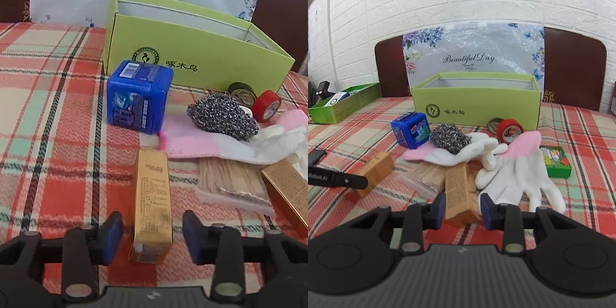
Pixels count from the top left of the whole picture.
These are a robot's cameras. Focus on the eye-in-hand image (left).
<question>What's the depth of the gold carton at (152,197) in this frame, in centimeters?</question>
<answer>15.5</answer>
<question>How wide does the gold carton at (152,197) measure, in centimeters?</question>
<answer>2.2</answer>
